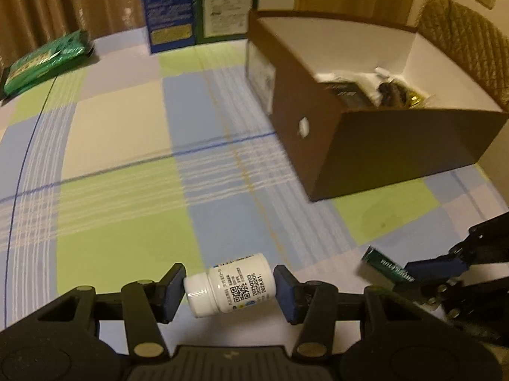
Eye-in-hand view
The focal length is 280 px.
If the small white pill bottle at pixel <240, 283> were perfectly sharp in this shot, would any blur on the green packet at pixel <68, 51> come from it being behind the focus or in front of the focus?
behind the focus

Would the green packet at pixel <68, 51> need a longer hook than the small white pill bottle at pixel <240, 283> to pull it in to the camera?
yes

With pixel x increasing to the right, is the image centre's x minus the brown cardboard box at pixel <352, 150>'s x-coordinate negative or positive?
negative

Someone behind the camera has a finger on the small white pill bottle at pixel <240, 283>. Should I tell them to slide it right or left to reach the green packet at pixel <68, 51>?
left

